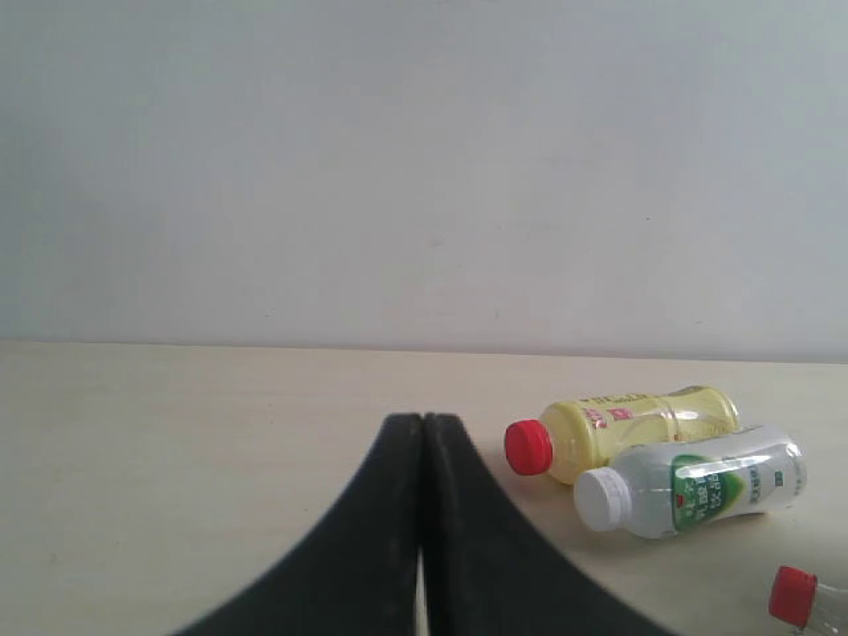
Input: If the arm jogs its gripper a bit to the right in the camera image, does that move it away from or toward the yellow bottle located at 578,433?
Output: Toward
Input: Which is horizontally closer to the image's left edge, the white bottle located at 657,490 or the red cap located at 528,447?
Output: The red cap
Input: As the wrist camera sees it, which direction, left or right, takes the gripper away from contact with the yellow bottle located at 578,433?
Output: Left
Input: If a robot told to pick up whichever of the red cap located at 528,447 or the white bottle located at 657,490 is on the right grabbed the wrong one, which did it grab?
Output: The red cap
